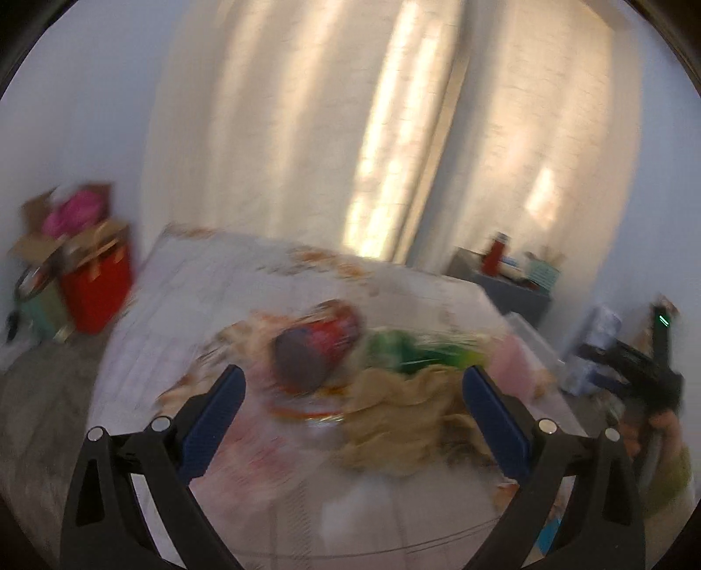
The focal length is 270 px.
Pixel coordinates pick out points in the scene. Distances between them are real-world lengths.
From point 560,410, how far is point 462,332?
221mm

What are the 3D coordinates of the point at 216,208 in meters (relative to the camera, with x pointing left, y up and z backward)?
(0.592, 0.380, -1.038)

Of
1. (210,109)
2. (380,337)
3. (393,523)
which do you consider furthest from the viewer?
(210,109)

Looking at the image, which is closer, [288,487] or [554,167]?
[288,487]

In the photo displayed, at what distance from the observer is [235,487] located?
147 mm

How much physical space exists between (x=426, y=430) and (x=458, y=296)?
1.244ft

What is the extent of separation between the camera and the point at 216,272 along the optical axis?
38.3cm

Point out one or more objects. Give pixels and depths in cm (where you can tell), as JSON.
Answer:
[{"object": "red can", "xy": [316, 351], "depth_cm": 22.6}, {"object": "red bag", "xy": [97, 290]}, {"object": "green wrapper", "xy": [408, 351], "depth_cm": 25.9}]

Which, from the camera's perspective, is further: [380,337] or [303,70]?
[303,70]

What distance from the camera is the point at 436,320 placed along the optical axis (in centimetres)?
43.4

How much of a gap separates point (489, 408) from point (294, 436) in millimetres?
177

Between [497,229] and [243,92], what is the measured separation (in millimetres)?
1349

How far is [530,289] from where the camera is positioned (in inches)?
41.92

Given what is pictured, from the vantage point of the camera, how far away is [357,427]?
0.208 metres

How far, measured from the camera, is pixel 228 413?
86 mm

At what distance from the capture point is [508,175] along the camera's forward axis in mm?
1042

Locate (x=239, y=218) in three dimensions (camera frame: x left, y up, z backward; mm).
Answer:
(483, 331, -1068)

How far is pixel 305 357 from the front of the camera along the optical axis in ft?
0.766
